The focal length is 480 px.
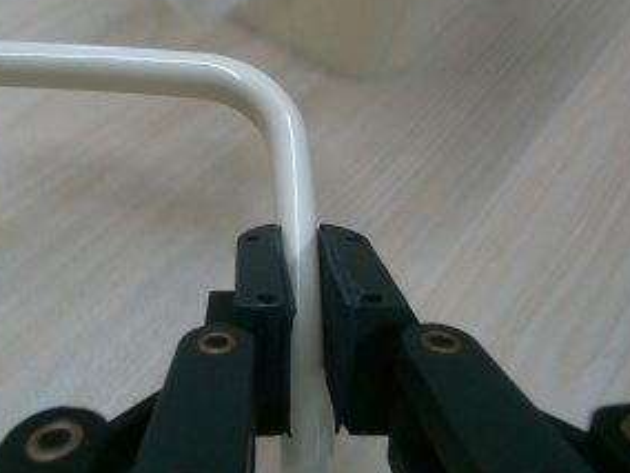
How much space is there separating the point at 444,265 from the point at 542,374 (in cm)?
4.1

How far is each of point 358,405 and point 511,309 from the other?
0.316 ft

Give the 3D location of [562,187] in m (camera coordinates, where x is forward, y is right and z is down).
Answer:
(0.187, 0.090, -0.018)

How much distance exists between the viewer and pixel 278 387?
0.08 meters

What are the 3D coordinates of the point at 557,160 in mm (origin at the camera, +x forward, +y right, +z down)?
(193, 91, -29)

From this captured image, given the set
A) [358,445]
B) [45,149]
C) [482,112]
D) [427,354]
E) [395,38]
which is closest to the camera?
[427,354]

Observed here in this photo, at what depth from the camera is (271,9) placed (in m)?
0.19

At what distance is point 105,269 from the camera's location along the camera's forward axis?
5.48 inches

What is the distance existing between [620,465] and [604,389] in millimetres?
108

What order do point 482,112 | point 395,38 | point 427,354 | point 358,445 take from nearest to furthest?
point 427,354, point 358,445, point 395,38, point 482,112

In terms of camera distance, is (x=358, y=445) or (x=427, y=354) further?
(x=358, y=445)

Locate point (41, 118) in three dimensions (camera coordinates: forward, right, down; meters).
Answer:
(0.161, -0.098, -0.042)

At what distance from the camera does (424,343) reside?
72 mm

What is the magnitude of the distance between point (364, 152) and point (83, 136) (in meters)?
0.10

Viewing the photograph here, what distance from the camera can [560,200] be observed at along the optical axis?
7.23 inches

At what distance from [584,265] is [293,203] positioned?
11.5cm

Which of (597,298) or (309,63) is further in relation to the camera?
(309,63)

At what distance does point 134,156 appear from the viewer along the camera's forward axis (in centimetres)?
16.0

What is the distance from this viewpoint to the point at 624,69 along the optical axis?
0.23 m

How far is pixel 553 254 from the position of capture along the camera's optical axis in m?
0.17

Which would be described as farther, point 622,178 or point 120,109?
point 622,178

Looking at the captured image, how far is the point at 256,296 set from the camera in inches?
3.05

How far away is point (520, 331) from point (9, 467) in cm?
14.3
